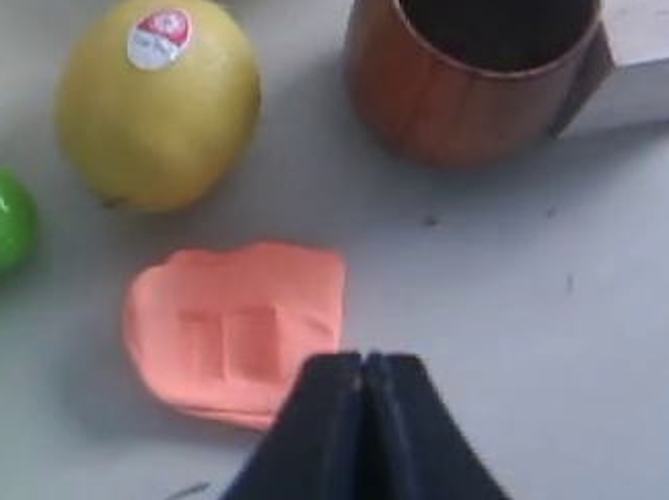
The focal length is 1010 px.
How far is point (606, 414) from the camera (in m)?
0.33
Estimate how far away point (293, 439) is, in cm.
9.3
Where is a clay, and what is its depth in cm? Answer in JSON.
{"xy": [235, 332], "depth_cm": 31.5}
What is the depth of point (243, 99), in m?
0.31
